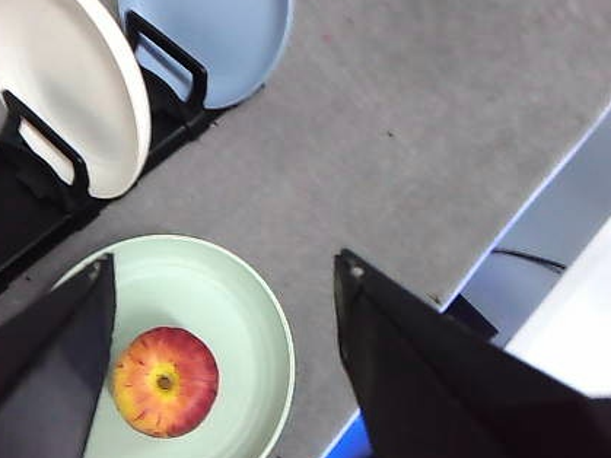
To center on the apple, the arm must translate left.
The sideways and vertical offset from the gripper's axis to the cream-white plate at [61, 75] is 136 mm left and 69 mm down.
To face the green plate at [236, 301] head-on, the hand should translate 9 mm right and 231 mm down.
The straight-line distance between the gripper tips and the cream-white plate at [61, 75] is 446 mm.
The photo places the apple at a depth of 429 mm.
